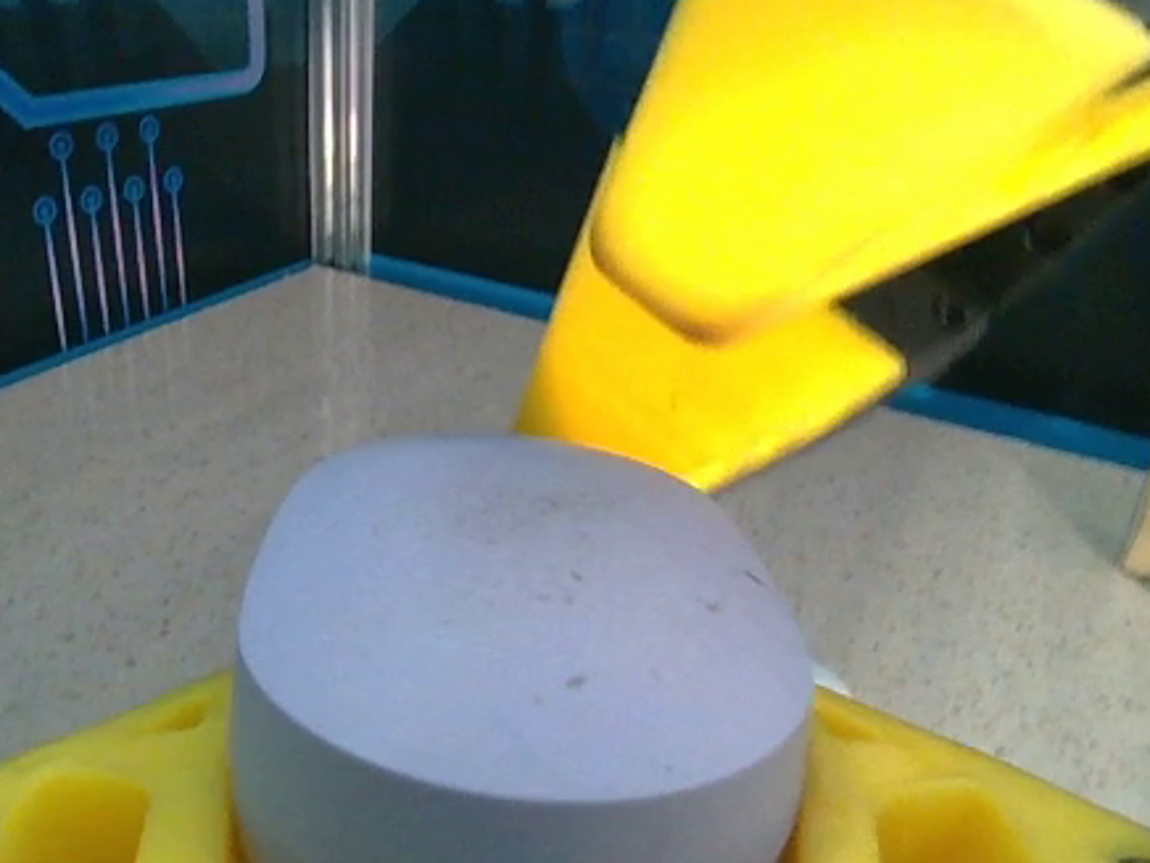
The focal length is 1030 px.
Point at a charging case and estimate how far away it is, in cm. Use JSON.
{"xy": [518, 729], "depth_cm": 5.5}
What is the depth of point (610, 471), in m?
0.083
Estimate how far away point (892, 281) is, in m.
0.160
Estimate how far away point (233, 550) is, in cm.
47.0
